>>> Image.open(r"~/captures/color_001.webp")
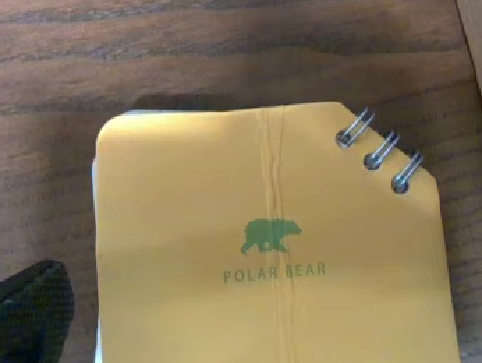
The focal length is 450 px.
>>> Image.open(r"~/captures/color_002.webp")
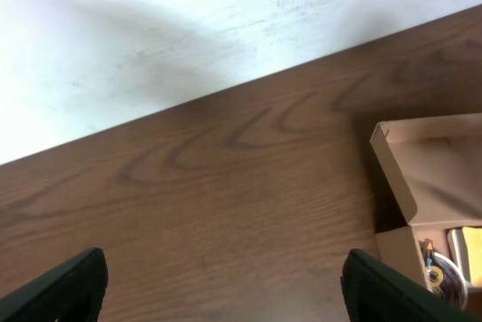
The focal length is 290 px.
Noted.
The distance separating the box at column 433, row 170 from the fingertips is 44.7 cm.
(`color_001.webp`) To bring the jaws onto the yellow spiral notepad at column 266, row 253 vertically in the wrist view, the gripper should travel 0.1 cm up.
